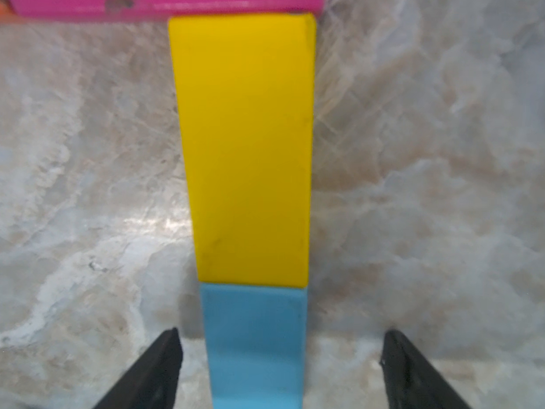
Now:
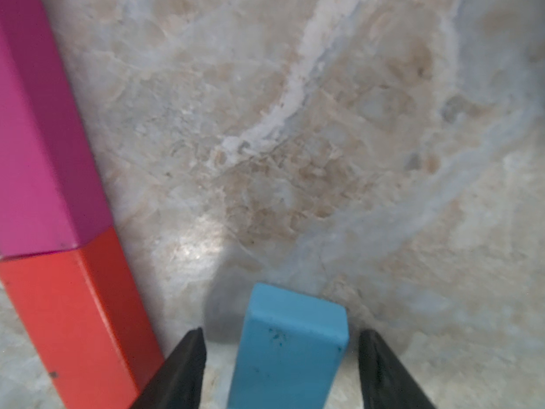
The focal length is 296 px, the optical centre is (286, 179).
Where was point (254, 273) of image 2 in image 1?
[23, 408]
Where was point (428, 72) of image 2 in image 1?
[127, 327]
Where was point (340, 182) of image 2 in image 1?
[77, 372]
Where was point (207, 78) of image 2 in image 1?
out of view
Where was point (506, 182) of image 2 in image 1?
[187, 394]
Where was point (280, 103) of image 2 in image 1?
[28, 320]
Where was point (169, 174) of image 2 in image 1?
out of view
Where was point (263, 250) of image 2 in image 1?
[28, 397]
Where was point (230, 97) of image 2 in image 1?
out of view
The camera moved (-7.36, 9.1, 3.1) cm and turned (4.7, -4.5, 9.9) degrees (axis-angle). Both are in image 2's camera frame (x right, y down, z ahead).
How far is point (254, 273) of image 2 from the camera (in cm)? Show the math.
In image 1: (23, 408)
Lens distortion: small, but non-square pixels can throw off triangulation
Depth ~ 9.4 cm
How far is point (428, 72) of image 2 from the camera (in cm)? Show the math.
In image 1: (127, 327)
Lens distortion: small, but non-square pixels can throw off triangulation
Depth ~ 7.3 cm
